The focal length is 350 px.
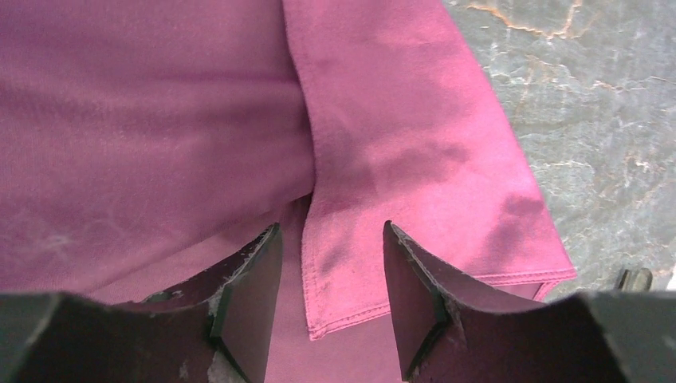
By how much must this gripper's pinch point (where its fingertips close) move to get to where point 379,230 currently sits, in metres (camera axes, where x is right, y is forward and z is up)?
(0.024, 0.033, -0.003)

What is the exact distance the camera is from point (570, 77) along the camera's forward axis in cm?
22.2

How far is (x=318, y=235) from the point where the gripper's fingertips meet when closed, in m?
0.020

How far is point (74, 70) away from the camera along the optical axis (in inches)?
4.53

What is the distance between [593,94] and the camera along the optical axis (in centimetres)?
23.5

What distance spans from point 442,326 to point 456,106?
0.142 m

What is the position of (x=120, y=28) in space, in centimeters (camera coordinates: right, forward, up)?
(-7.5, 11.8, 5.7)

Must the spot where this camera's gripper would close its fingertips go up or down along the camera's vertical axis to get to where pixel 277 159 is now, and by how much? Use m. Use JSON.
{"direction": "up", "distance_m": 0.031}

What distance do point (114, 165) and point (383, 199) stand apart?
11.9 cm

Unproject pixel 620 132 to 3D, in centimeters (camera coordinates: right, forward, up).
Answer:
(21.6, 25.9, 4.6)

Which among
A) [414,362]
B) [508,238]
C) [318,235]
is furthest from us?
[508,238]

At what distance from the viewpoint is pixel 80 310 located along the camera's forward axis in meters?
0.036

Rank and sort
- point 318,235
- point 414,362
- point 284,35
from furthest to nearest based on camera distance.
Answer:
point 318,235 > point 284,35 > point 414,362

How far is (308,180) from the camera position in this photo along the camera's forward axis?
0.518 ft

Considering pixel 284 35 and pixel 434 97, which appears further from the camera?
pixel 434 97

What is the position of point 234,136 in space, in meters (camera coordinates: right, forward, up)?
(-0.042, 0.141, 0.023)

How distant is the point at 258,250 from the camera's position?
110mm

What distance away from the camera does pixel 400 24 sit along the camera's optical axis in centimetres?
16.2

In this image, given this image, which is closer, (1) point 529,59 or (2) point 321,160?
(2) point 321,160

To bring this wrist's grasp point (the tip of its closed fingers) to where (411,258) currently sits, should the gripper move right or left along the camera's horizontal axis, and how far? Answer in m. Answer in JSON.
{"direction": "right", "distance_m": 0.024}

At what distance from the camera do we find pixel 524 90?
0.206 m

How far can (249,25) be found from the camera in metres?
0.136

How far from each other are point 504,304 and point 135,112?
131 millimetres

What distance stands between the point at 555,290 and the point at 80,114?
12.47 inches

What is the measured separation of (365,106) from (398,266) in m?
0.082

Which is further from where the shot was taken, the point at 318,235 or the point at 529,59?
the point at 529,59

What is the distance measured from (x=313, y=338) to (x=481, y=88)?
0.160 m
